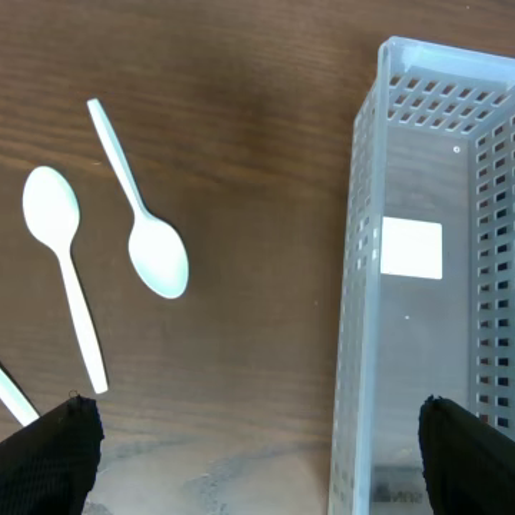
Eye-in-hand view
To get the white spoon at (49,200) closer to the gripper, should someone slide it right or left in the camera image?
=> right
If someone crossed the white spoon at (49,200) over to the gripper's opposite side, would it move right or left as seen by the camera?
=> right
